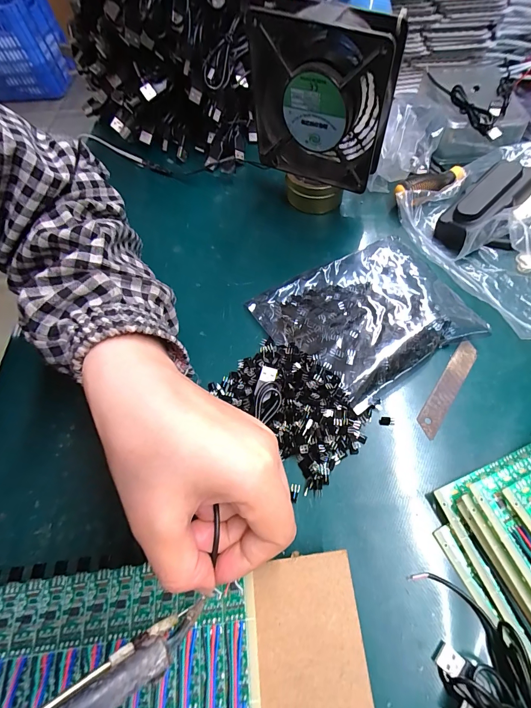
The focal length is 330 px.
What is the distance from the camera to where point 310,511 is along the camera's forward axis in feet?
0.734

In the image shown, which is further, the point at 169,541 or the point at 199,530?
the point at 199,530

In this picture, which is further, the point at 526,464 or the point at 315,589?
the point at 526,464

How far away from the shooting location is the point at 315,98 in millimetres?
286

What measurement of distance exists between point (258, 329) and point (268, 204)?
0.182 meters

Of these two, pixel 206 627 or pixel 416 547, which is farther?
pixel 416 547

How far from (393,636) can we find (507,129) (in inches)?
20.46

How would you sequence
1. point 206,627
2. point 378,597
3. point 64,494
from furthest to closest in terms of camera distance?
point 64,494 > point 378,597 > point 206,627

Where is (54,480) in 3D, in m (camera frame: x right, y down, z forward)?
(-0.149, 0.093, 0.254)

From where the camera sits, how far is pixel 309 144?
32.1 centimetres

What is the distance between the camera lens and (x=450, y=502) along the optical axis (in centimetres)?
20.6

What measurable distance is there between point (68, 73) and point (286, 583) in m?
2.877

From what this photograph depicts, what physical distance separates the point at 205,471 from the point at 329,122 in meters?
0.306

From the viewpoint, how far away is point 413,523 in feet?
0.698

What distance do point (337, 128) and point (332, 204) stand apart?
0.078 m

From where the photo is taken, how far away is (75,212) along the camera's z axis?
247 millimetres

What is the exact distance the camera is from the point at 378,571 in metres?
0.201

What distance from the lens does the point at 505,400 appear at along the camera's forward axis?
24.7 centimetres

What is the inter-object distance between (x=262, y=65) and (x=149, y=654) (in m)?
0.412

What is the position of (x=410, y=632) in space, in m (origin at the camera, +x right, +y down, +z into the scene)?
(0.089, 0.170, 0.185)

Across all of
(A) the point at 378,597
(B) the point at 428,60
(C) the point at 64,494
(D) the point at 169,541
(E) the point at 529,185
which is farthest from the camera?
(B) the point at 428,60

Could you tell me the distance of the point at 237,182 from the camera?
0.413 metres

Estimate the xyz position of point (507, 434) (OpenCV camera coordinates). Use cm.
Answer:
(18.9, 6.3, 23.2)
